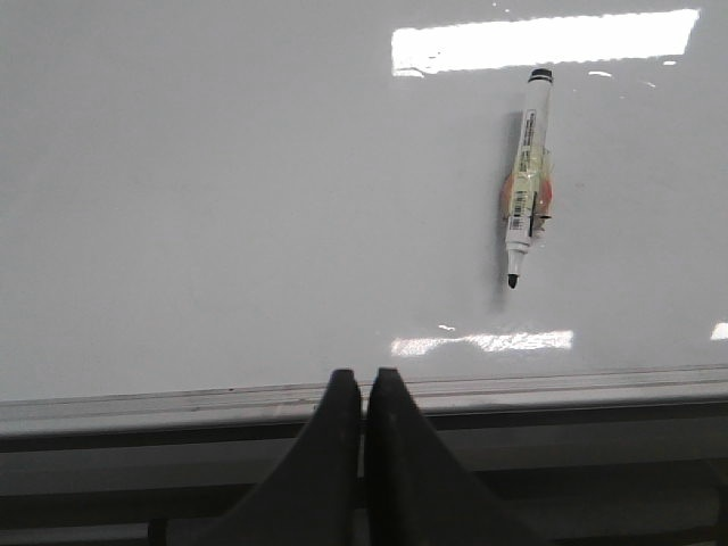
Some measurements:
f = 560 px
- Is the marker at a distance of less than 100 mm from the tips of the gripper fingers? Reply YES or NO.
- NO
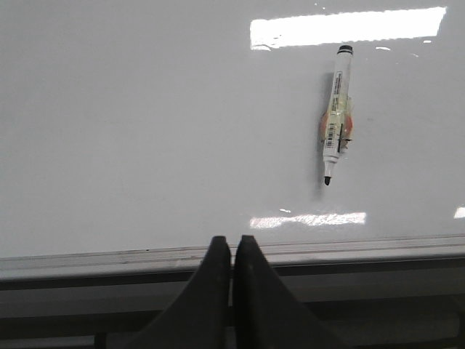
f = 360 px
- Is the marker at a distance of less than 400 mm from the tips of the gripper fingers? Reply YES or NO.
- YES
